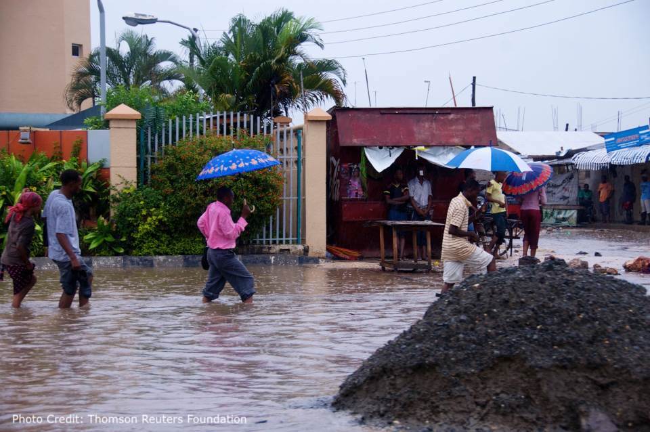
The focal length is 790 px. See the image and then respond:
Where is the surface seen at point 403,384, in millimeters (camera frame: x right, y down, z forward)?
(512, 1092, 5102)

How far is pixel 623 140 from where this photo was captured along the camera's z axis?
28188 mm

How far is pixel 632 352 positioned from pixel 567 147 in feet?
113

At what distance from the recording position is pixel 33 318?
9.14 meters

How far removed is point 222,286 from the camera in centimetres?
1035

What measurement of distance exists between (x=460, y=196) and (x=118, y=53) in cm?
2578

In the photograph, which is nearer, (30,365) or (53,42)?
(30,365)

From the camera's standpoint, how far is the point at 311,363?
6.88 metres

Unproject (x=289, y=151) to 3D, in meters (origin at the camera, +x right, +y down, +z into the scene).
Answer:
(-0.77, -1.40, 17.08)

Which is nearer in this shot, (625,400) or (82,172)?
(625,400)

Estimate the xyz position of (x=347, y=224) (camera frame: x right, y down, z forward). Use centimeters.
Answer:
(47, 18, 1681)

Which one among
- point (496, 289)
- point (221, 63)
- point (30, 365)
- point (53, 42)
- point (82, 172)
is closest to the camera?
point (496, 289)

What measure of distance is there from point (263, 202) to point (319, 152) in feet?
6.20

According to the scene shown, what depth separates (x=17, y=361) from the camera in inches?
273

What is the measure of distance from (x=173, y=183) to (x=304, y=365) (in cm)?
927

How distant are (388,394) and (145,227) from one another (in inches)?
424

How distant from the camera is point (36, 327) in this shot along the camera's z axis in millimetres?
8562

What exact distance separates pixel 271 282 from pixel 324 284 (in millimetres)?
913

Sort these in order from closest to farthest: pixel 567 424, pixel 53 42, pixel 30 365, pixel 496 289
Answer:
pixel 567 424 → pixel 496 289 → pixel 30 365 → pixel 53 42

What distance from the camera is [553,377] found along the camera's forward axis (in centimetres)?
477

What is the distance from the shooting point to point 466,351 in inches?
199

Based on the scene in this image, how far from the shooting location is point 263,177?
15461 millimetres

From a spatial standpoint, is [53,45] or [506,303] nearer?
[506,303]
